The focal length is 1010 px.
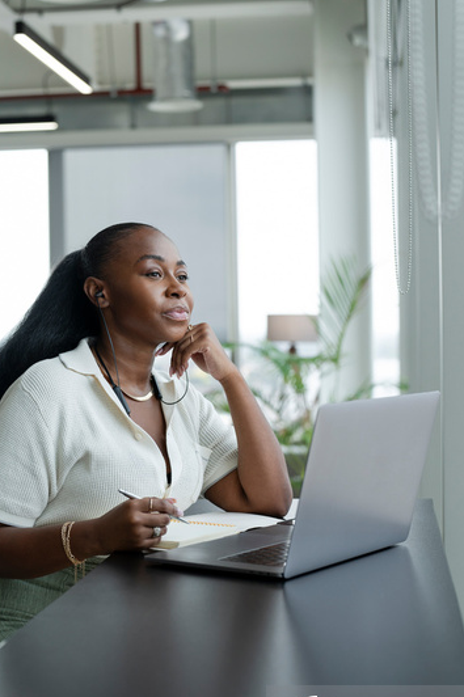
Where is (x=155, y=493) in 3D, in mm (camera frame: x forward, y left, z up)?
(2013, 154, -291)

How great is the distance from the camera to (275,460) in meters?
2.22

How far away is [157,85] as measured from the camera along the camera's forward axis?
28.8 feet

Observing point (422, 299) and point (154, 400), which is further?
point (422, 299)

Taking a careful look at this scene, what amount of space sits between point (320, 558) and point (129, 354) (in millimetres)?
872

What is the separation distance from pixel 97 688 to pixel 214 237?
32.3 feet

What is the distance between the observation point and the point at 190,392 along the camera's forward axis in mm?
2329

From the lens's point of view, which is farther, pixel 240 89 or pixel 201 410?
pixel 240 89

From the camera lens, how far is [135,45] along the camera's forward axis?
1026cm

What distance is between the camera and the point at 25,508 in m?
1.87

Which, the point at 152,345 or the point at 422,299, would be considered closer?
the point at 152,345

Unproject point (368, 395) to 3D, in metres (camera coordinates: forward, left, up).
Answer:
(6.42, -0.87, -0.30)

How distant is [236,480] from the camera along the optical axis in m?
2.30

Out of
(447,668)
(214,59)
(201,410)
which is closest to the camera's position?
(447,668)

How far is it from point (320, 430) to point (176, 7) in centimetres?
720

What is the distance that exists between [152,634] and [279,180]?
9.72 metres

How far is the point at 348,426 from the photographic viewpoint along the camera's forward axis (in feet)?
4.54

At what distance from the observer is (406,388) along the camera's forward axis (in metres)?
4.70

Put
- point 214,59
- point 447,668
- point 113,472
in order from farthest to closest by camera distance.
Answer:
point 214,59 → point 113,472 → point 447,668

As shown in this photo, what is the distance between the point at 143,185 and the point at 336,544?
9715 millimetres

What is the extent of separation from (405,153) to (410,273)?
49 cm

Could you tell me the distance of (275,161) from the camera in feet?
34.8

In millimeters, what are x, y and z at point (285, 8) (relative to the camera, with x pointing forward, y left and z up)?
(8335, -433, 2779)
